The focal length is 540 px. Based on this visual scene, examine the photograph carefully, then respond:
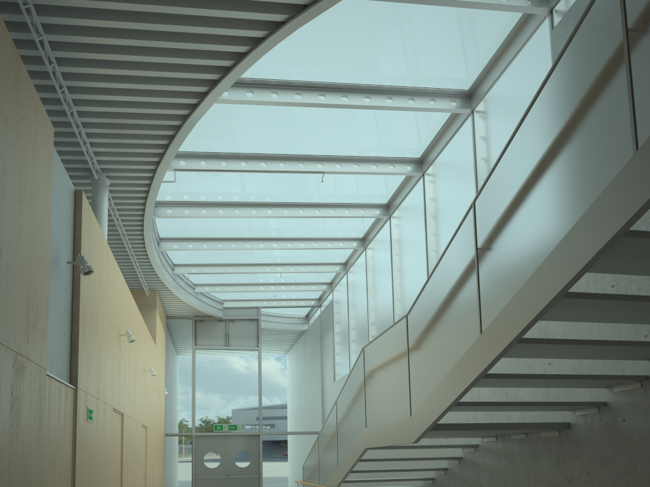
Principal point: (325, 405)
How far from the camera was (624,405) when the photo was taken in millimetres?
4536

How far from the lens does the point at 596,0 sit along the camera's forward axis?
265 cm

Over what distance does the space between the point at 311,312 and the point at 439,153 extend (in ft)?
30.1

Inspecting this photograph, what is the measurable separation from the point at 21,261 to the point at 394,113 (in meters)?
5.72

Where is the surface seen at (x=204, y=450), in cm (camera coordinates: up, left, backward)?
(-136, 359, -1603)

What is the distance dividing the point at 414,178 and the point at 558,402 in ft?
19.8

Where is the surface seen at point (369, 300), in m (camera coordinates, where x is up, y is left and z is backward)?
(2.31, -0.99, -11.91)

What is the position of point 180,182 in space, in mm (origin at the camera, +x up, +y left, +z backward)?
(3679, 2386, -8909)

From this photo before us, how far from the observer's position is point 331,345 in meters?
15.5

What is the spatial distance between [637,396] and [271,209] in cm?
760

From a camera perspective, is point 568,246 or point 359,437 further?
point 359,437

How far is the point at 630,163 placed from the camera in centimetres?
242

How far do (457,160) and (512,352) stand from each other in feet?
16.3

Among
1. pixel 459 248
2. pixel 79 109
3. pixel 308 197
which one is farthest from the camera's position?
pixel 308 197

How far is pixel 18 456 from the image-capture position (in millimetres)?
3720

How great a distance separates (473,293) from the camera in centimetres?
389

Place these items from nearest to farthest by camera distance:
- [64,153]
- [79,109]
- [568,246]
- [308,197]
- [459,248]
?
[568,246]
[459,248]
[79,109]
[64,153]
[308,197]

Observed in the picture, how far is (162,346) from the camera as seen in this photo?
580 inches

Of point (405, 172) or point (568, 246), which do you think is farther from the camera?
point (405, 172)

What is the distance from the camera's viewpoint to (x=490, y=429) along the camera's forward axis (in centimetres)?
505

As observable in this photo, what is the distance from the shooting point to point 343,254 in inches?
519

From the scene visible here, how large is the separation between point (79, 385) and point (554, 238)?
14.9 ft
